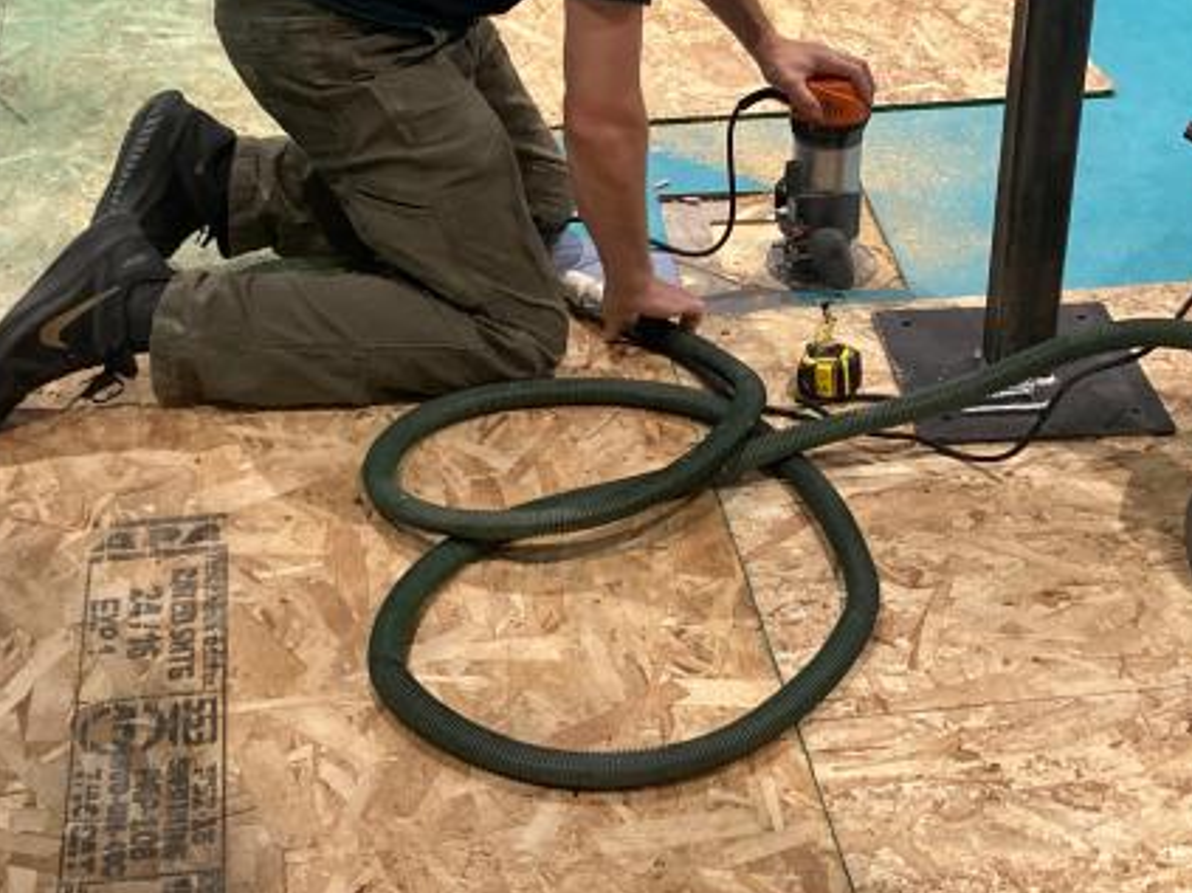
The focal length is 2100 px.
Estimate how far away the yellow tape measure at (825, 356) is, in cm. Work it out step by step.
Edges: (833, 307), (797, 402)
Physical size ≈ 14.5 cm
Apparent size = √((833 - 797)² + (402 - 307)²) = 102 px
Distance from the camera = focal length · physical size / apparent size = 2100 · 14.5 / 102 = 298.5 cm
